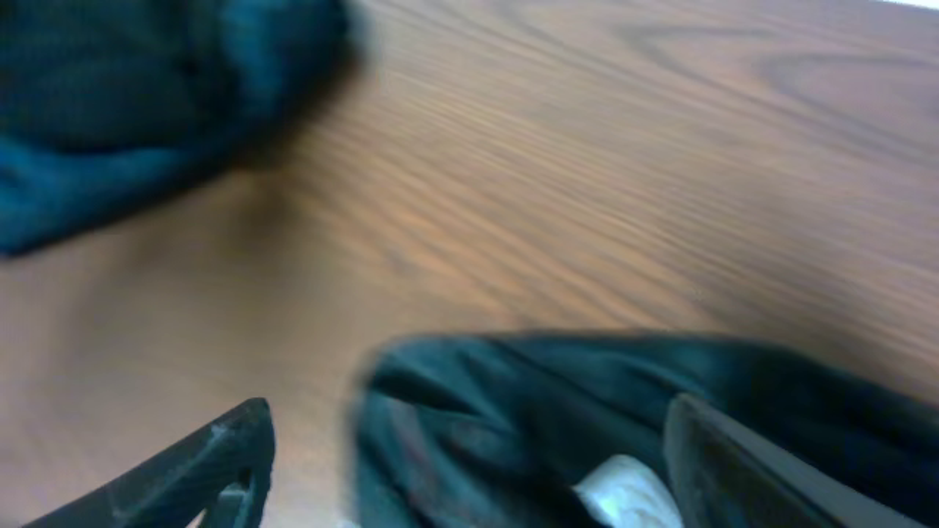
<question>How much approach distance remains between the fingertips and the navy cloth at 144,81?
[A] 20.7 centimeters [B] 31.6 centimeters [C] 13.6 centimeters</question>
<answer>A</answer>
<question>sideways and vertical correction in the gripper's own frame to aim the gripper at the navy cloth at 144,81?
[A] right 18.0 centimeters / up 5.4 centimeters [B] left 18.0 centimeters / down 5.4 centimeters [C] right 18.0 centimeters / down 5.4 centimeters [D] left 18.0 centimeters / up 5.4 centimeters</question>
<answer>D</answer>
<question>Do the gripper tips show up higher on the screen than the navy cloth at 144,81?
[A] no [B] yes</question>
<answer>A</answer>
